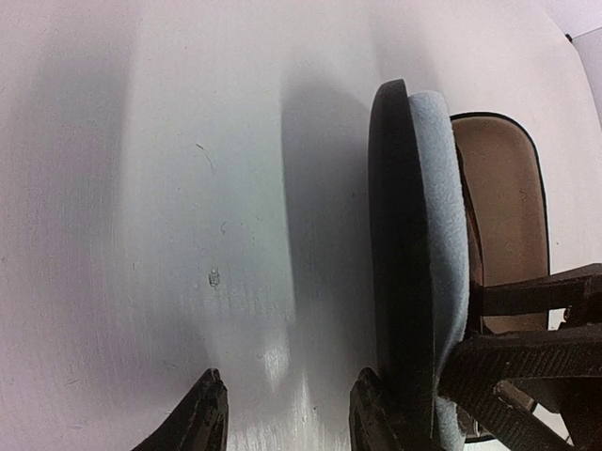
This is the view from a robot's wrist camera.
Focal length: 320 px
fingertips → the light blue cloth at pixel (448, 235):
66 millimetres.
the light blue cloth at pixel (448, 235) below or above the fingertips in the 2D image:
Above.
